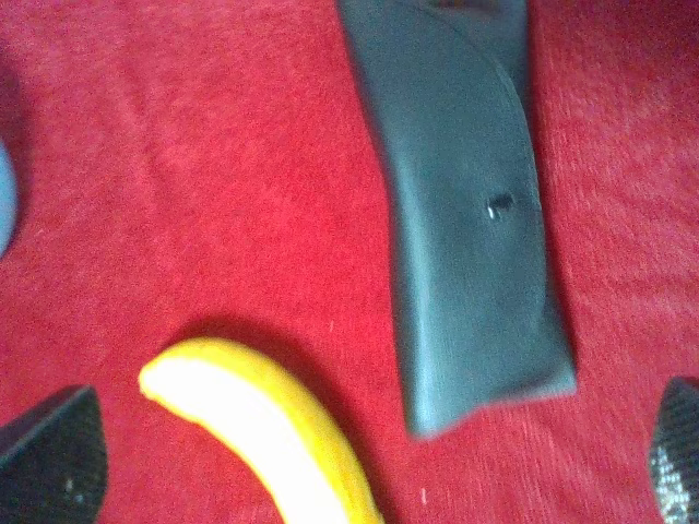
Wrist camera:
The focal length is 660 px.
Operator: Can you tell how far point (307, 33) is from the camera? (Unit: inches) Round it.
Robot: 11 inches.
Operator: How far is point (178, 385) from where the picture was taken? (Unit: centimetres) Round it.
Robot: 30 centimetres.
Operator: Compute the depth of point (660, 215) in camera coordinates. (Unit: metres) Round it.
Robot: 0.26 metres.
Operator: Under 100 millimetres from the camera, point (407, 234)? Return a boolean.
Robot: False
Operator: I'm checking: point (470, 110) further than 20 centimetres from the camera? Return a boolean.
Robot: True
